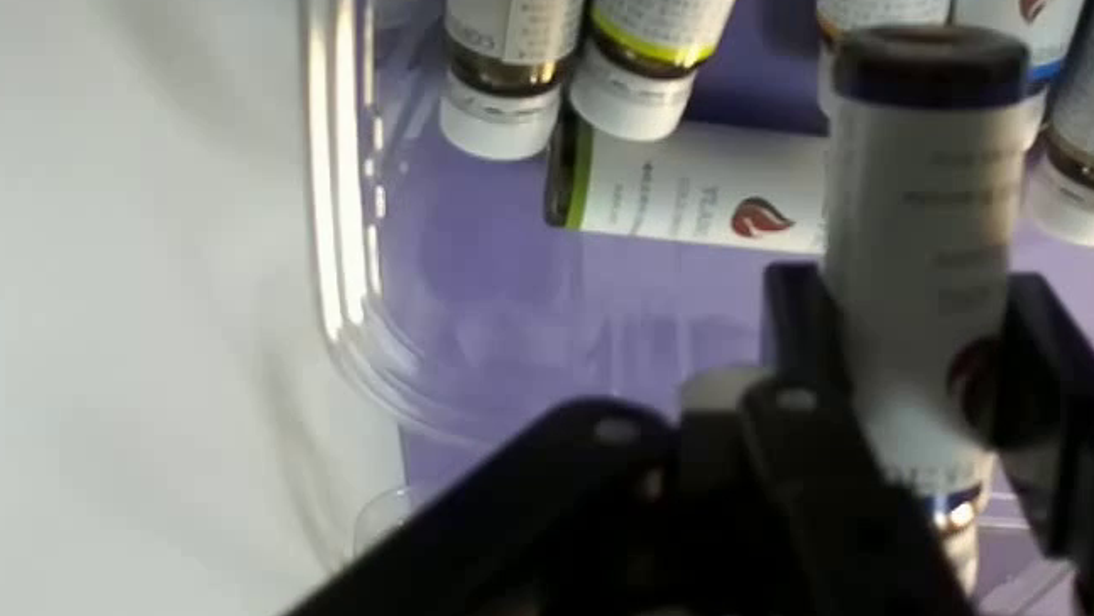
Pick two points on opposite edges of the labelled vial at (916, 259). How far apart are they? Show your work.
Physical size ≈ 2.3 cm
Edge pixels: (824, 256), (1008, 262)
Apparent size = √((1008 - 824)² + (262 - 256)²) = 184 px
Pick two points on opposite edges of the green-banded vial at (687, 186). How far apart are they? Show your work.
Physical size ≈ 2.3 cm
Edge pixels: (684, 242), (691, 125)
Apparent size = √((691 - 684)² + (242 - 125)²) = 117 px
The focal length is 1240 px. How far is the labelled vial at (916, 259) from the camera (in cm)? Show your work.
Depth = focal length · physical size / apparent size = 1240 · 2.3 / 184 = 15.5 cm
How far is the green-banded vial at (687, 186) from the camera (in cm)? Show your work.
Depth = focal length · physical size / apparent size = 1240 · 2.3 / 117 = 24.4 cm
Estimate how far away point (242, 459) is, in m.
0.305
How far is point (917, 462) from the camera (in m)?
0.156
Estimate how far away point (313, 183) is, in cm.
25.5
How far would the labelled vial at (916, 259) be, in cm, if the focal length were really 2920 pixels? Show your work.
Depth = focal length · physical size / apparent size = 2920 · 2.3 / 184 = 36.5 cm
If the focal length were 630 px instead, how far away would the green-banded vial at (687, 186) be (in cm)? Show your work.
Depth = focal length · physical size / apparent size = 630 · 2.3 / 117 = 12.4 cm
